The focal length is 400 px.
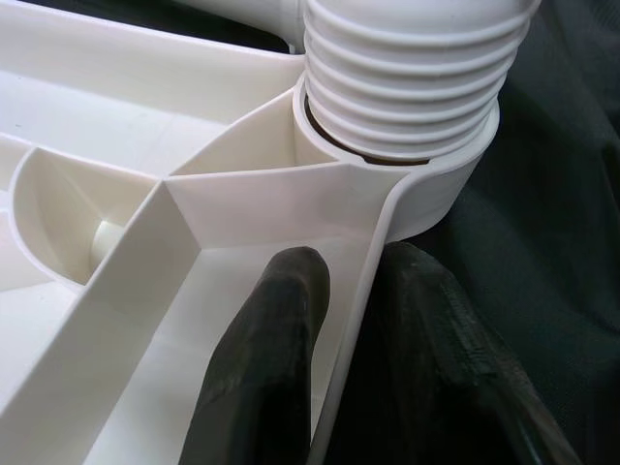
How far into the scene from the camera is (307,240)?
0.13m

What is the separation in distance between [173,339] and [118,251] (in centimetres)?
3.4

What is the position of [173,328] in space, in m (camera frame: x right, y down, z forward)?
(-0.043, 0.031, 0.124)

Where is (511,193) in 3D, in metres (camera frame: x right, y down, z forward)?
(0.067, -0.013, 0.132)

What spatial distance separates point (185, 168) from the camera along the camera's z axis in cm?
12.1

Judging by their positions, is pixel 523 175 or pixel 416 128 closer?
pixel 416 128

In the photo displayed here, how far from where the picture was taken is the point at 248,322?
65 mm

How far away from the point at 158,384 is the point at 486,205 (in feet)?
0.38

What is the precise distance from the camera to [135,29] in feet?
0.49

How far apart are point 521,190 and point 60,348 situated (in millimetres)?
142

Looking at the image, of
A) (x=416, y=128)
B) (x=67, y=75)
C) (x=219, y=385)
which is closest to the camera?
(x=219, y=385)

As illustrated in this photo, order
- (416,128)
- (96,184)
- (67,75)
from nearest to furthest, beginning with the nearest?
(416,128) < (96,184) < (67,75)

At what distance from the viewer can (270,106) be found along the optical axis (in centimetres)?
12.5

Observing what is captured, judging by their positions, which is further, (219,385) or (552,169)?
(552,169)

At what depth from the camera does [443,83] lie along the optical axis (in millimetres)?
78

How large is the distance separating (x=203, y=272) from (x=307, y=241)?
3.7cm

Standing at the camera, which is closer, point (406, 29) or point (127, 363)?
point (406, 29)

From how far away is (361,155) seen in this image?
0.328 ft

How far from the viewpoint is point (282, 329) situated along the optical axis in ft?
0.20

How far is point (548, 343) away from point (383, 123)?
0.243 feet

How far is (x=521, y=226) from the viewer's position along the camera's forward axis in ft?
0.41

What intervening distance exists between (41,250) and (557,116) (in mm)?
185

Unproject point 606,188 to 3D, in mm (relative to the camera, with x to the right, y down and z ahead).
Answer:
(99, -14, 132)
